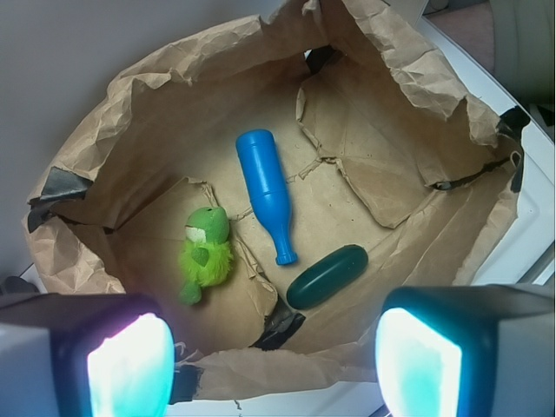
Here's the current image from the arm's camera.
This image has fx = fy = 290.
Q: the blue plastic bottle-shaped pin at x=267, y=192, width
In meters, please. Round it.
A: ~0.03 meters.
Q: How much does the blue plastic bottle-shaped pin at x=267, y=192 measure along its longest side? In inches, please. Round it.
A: ~4 inches.
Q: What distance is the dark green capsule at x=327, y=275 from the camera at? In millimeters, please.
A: ~221 millimeters.
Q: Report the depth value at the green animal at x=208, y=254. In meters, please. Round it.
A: ~0.22 meters.
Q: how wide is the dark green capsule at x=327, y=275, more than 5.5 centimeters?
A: No.
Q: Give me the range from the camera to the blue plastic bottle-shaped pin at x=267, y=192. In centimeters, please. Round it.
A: ~23 centimeters.
